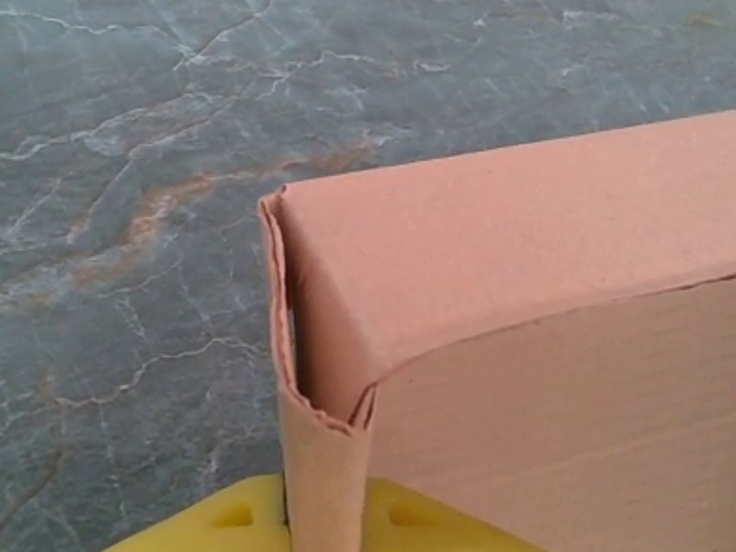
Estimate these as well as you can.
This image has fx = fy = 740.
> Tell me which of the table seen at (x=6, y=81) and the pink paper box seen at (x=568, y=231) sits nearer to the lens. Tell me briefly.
That would be the pink paper box.
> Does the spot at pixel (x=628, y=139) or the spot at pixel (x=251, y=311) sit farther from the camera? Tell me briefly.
The more distant is the spot at pixel (x=251, y=311).
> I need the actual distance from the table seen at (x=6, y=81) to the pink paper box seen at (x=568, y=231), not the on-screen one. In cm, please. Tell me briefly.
16.8 cm or so.
